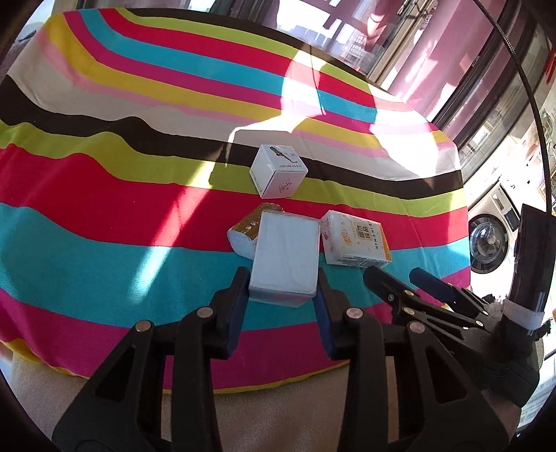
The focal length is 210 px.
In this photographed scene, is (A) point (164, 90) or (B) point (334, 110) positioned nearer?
(A) point (164, 90)

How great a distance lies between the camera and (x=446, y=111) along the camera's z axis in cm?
67.1

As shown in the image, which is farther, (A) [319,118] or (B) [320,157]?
(A) [319,118]

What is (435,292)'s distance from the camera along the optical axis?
160mm

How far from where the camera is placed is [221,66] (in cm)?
31.6

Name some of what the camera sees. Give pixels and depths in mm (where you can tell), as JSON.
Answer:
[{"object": "small gold-edged tissue pack", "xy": [245, 229], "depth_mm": 158}, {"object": "washing machine", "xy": [490, 240]}, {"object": "plain white box", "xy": [285, 257], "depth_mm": 111}]

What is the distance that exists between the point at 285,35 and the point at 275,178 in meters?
0.427

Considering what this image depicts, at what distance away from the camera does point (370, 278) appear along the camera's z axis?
15.1 centimetres

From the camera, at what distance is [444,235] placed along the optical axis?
1.136 ft

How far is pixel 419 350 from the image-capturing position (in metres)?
0.052

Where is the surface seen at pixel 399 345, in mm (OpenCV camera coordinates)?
(45, 49, 62)

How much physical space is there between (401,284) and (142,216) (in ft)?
0.666

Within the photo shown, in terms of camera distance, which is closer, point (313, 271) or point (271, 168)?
point (313, 271)

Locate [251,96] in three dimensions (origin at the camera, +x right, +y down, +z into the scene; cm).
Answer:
(-5.2, -21.3, 33.3)

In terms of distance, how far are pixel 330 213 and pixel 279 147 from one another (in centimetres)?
8.4

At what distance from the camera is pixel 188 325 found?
6.8 cm

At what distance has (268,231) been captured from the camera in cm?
11.7

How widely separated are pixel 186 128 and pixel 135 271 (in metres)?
0.187
